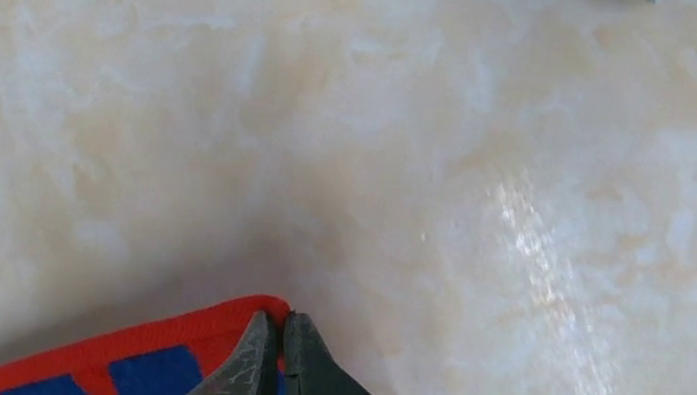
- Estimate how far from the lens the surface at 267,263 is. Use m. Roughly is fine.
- 0.22 m
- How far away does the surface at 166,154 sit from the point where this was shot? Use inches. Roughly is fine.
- 9 in
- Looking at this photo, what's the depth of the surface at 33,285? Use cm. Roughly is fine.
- 23 cm
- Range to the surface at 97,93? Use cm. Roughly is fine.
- 22 cm
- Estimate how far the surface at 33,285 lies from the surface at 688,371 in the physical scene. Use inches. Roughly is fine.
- 10 in
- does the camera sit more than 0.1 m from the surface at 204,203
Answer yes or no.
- Yes
